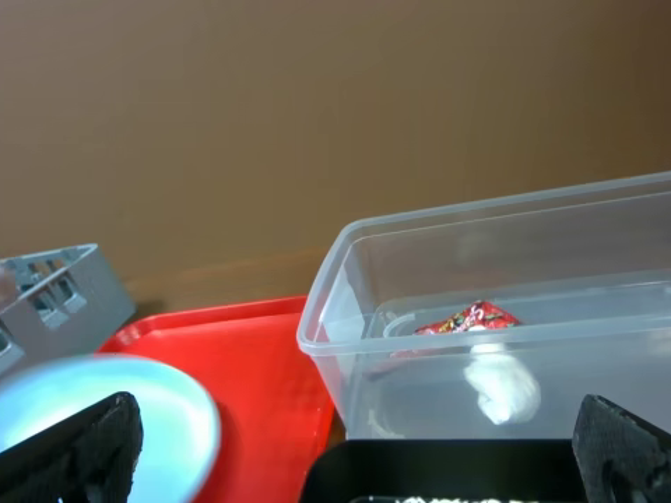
**How far does the hand have to reach forward to get level with the plate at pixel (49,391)?**
0.232 m.

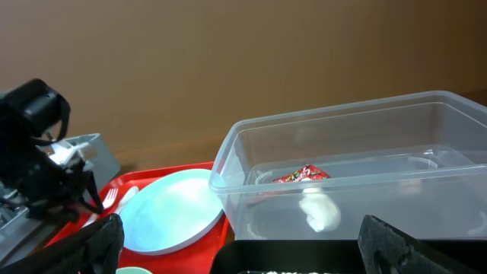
**How far does the hand have to reach forward to get level with the plate at pixel (171,213)?**
0.236 m.

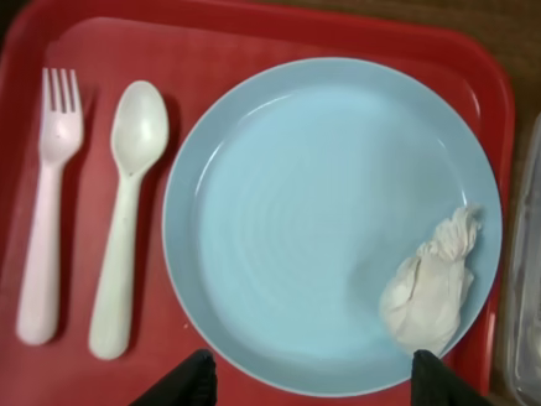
**How far does the hand have to reach forward to get level with the white fork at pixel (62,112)?**
0.173 m.

